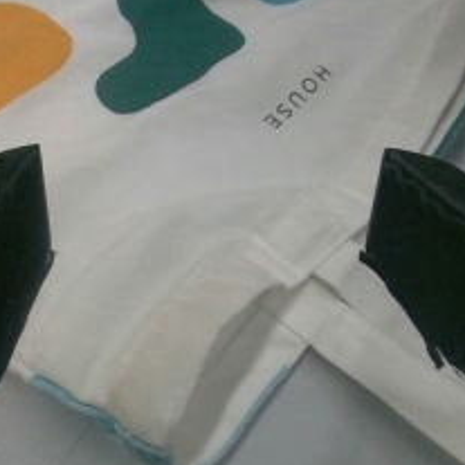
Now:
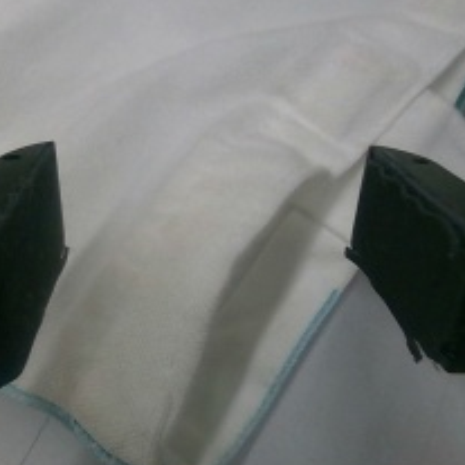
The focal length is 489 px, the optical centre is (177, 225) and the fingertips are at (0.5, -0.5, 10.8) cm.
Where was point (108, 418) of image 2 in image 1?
[138, 415]
